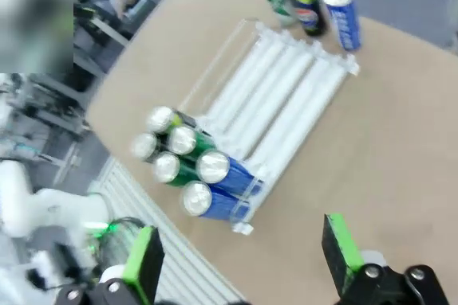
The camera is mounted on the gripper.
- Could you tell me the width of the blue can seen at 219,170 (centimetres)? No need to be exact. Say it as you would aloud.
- five centimetres
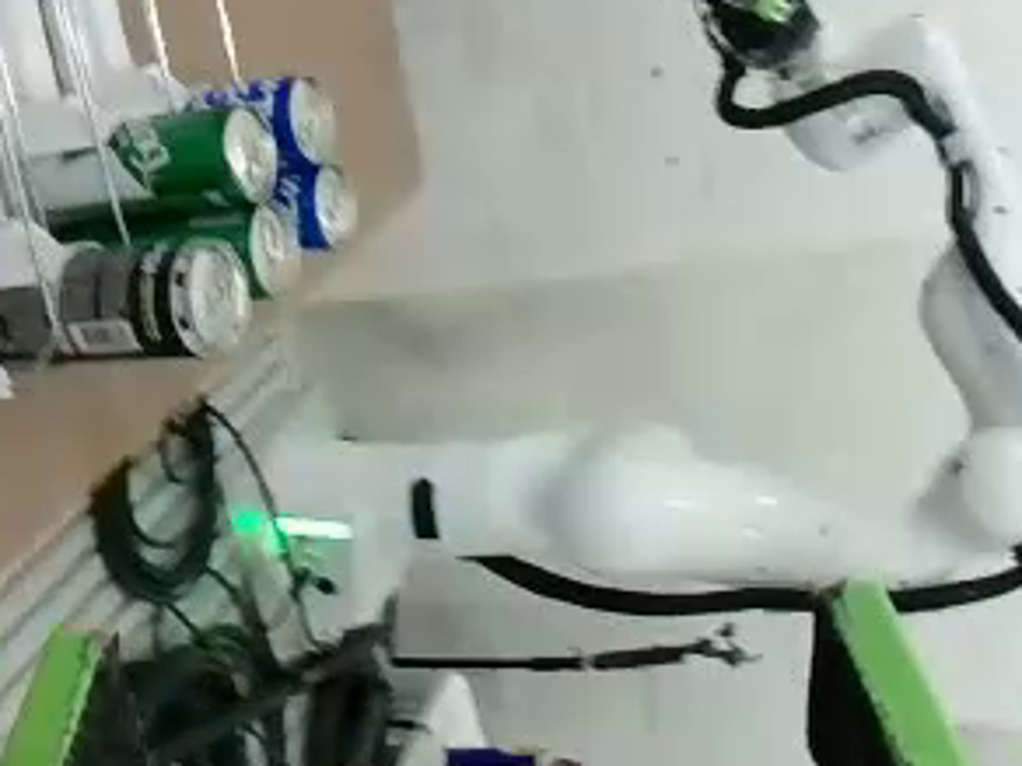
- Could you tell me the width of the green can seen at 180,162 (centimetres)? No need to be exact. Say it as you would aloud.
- five centimetres
